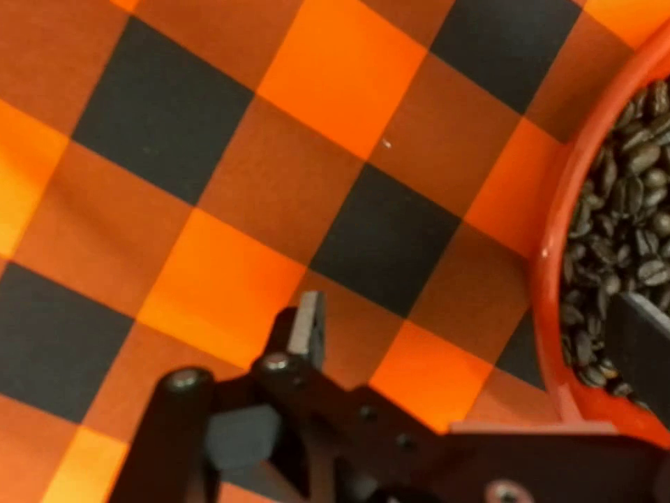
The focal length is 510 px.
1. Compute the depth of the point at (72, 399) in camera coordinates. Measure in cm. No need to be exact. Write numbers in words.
Seventeen centimetres.
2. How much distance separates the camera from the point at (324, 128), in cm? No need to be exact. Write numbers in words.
Sixteen centimetres.
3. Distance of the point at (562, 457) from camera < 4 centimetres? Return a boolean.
False
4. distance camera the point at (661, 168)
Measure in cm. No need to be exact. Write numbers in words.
Sixteen centimetres.
